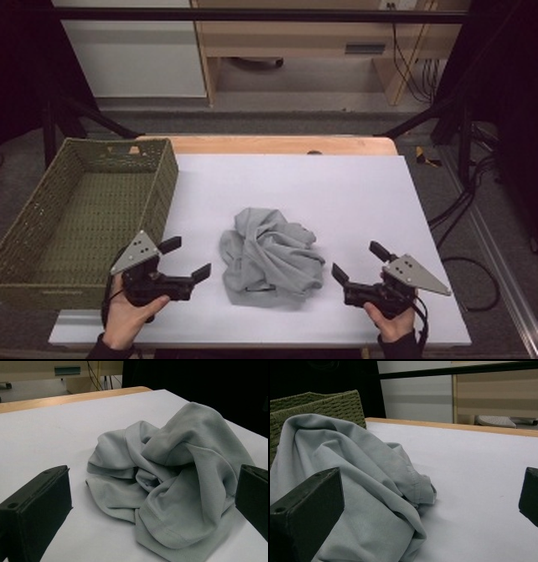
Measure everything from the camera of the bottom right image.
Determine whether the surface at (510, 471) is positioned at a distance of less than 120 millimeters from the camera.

no

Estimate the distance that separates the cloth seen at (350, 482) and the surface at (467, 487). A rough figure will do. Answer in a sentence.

distance from the cloth seen at (350, 482) to the surface at (467, 487) is roughly 177 millimeters

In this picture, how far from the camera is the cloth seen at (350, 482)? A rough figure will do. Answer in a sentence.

The camera sees the cloth seen at (350, 482) at a depth of 179 millimeters.

